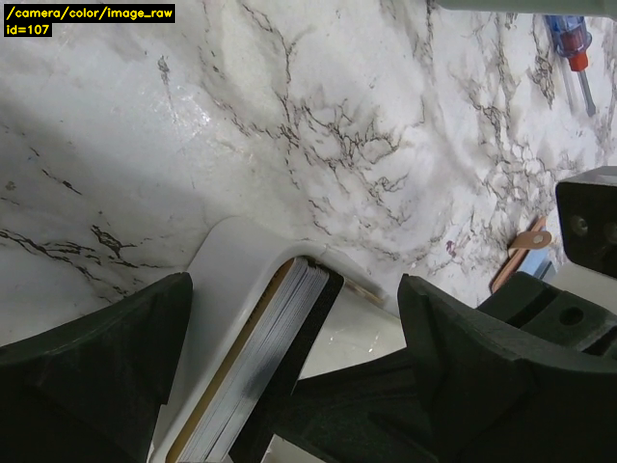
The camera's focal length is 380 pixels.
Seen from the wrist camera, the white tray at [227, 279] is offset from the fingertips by three centimetres left.
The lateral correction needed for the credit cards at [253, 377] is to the left.
